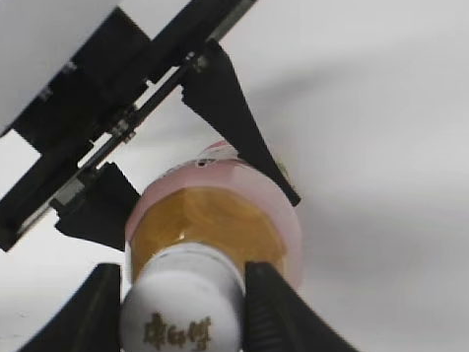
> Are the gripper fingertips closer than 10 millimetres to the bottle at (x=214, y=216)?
no
